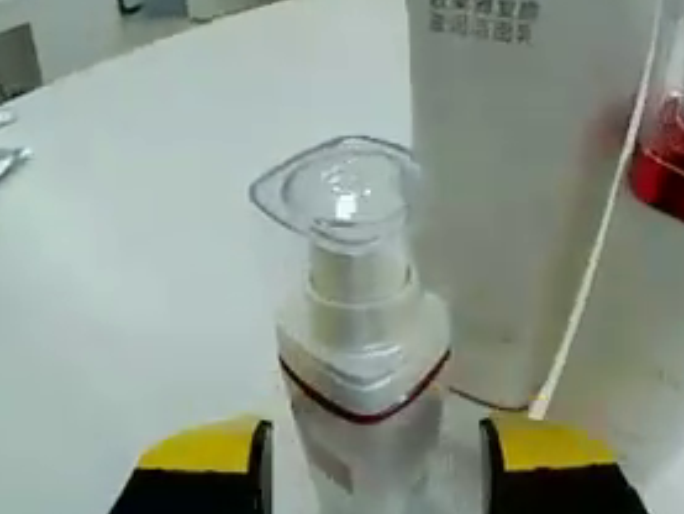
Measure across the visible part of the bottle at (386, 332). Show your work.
Actual size ≈ 2.9 cm
Opposite edges: (279, 351), (447, 322)
Apparent size = √((447 - 279)² + (351 - 322)²) = 170 px
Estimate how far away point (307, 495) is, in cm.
14.6
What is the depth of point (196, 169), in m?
0.326
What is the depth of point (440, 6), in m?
0.096
